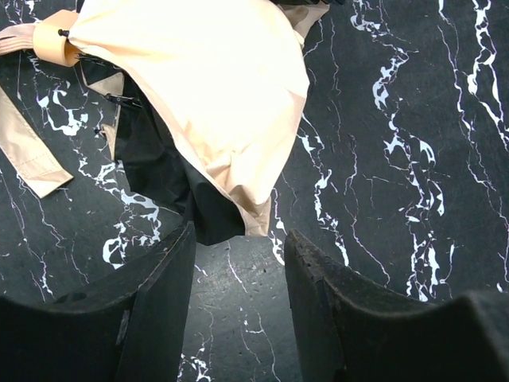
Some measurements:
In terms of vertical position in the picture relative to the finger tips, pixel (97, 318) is further down.
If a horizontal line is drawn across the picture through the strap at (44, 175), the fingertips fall below it.
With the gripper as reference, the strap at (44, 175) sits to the left.
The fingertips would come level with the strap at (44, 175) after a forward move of 10.5 cm.
